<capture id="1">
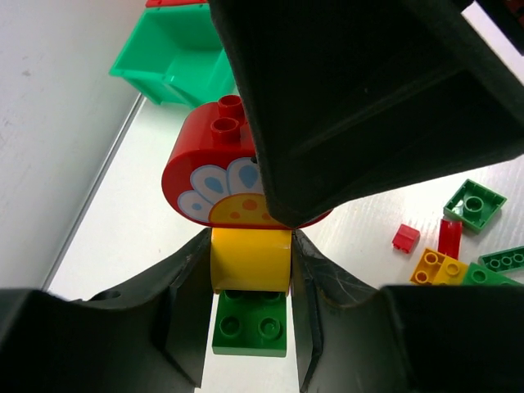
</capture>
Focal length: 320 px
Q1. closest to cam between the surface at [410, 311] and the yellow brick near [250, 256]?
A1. the surface at [410, 311]

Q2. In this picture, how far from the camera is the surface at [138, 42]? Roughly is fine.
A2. 47 centimetres

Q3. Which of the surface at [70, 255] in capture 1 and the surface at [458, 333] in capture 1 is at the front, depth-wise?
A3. the surface at [458, 333] in capture 1

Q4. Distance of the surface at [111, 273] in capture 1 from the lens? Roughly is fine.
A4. 44 centimetres

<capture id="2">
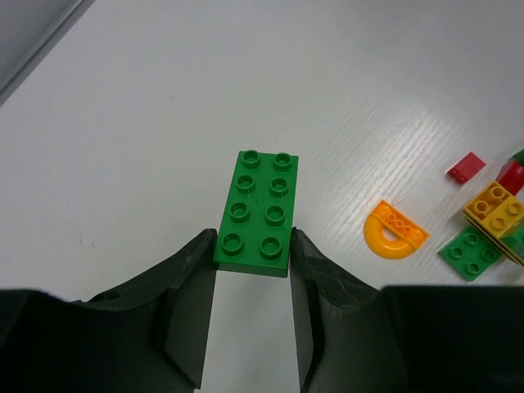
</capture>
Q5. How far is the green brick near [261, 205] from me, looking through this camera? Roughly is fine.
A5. 15 centimetres

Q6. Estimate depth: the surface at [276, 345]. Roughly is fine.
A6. 28 centimetres

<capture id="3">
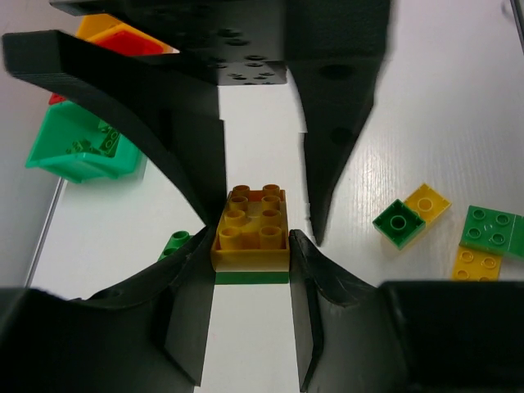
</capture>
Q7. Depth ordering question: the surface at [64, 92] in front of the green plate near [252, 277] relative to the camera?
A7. yep

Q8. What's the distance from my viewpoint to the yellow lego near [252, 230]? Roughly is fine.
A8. 14 centimetres

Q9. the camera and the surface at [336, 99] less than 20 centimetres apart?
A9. yep

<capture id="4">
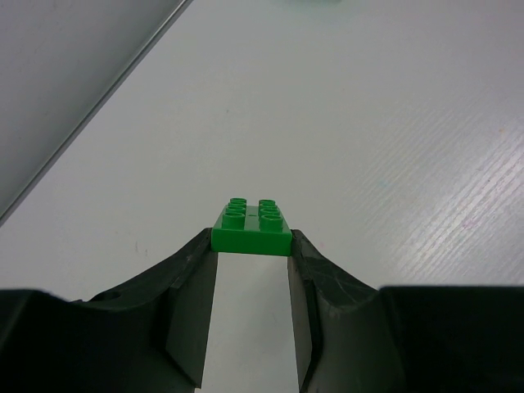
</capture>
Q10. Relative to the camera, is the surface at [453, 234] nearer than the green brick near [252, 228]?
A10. nope

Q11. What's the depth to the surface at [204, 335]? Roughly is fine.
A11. 12 centimetres

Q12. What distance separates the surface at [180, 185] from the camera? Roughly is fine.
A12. 35 centimetres

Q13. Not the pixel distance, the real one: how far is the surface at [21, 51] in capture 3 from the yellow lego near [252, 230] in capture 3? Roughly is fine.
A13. 9 centimetres

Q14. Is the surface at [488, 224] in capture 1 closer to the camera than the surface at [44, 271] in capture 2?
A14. yep

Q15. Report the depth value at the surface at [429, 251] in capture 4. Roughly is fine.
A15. 23 centimetres

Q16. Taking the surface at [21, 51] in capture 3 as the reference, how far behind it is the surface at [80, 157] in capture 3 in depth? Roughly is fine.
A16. 37 centimetres

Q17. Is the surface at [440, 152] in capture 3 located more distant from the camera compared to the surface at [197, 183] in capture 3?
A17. yep

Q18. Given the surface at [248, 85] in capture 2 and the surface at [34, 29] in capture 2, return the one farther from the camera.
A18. the surface at [34, 29] in capture 2

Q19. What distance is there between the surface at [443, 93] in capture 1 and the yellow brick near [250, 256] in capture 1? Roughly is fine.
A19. 9 centimetres

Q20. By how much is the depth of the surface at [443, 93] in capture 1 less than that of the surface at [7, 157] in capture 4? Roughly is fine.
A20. 41 centimetres

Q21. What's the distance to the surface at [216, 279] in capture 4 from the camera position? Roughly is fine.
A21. 30 centimetres

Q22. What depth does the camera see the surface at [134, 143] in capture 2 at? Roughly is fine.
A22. 35 centimetres

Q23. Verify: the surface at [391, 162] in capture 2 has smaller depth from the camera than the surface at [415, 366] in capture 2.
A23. nope

